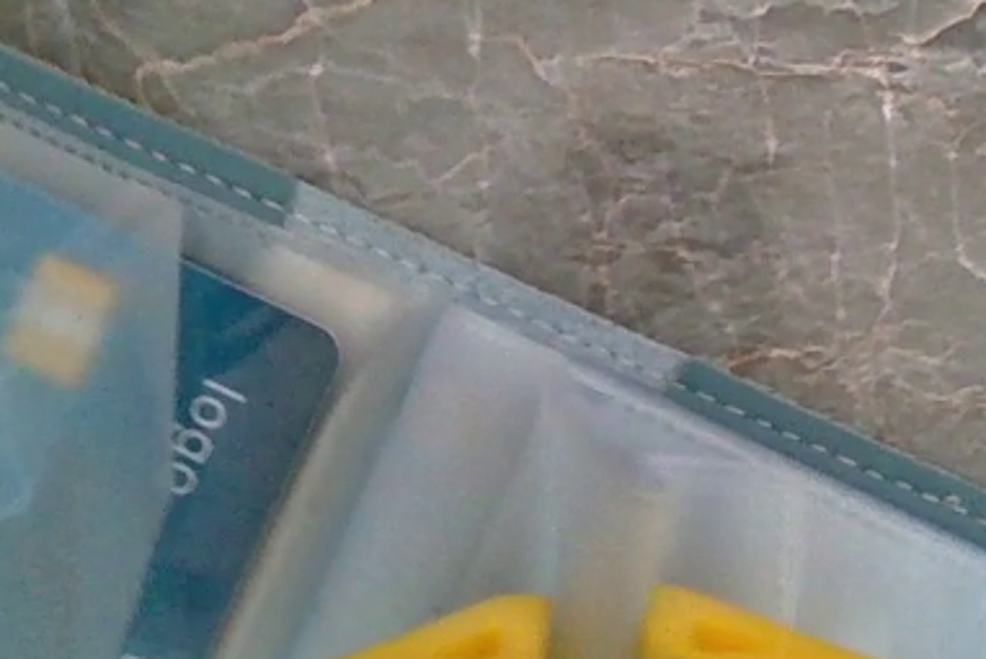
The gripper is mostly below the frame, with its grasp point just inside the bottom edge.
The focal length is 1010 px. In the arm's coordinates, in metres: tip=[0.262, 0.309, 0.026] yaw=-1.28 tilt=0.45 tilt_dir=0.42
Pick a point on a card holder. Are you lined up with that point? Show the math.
Card holder: at (894, 551)
Going straight down, the gripper lands at: (603, 599)
Error right in the picture ≈ 0.030 m
Error up in the picture ≈ 0.005 m
Picture right, in the arm's axes = (cos(yaw), sin(yaw)) = (cos(-1.28), sin(-1.28)) = (0.287, -0.958)
Picture up, in the arm's axes = (-sin(yaw), cos(yaw)) = (0.958, 0.287)
Move = error right × picture right + error up × picture up = 0.030 × (0.287, -0.958) + 0.005 × (0.958, 0.287) = (0.013, -0.027) m
Target = tip + move = (0.262, 0.309) + (0.013, -0.027) = (0.275, 0.282) m
Distance to move = √(0.013² + (-0.027)²) = 0.030 m
Lined up (within 0.02 m)? 0.030 ≥ 0.02, so no
